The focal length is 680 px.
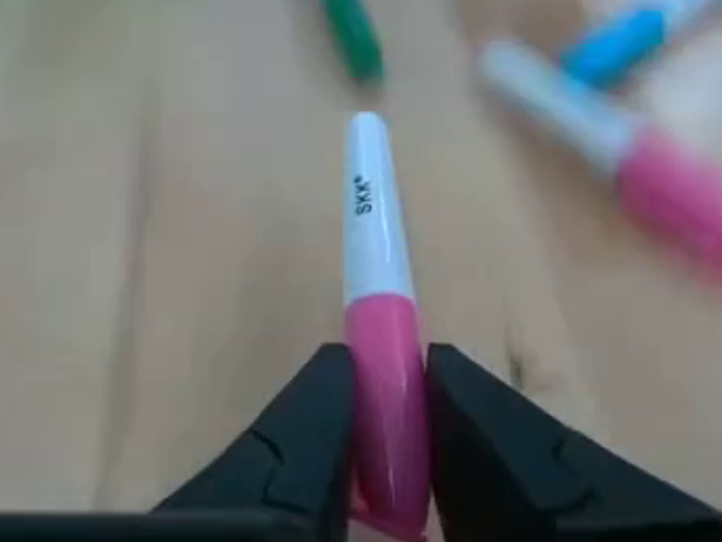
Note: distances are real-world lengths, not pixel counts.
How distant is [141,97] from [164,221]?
0.162 ft

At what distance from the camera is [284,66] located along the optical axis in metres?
0.191

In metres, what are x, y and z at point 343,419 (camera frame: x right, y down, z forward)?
(-0.002, 0.017, 0.079)

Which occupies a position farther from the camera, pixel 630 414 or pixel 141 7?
pixel 141 7

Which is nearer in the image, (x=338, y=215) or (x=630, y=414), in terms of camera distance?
(x=630, y=414)

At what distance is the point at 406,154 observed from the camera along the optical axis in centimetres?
16.7

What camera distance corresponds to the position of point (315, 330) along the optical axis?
0.439 ft

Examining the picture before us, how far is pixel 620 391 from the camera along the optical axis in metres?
0.125

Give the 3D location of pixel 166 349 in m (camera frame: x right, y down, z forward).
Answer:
(-0.038, 0.015, 0.131)

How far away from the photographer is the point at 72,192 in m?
0.159

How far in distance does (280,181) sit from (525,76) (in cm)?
6.8

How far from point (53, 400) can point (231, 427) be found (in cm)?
3.5

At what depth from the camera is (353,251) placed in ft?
0.382

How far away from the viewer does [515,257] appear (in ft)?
0.478

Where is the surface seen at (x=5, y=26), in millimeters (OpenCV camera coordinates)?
(-112, -77, 207)

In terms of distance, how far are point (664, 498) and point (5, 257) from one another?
13.7 centimetres

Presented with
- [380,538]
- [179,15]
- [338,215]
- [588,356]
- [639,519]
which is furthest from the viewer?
[179,15]

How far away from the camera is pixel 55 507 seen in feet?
0.365

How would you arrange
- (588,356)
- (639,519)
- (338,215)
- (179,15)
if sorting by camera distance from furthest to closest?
(179,15), (338,215), (588,356), (639,519)

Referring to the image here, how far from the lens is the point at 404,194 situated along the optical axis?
158 mm

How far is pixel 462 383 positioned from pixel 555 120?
0.097m

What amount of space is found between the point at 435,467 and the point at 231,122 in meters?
0.112

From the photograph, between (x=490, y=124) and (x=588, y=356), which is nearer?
(x=588, y=356)
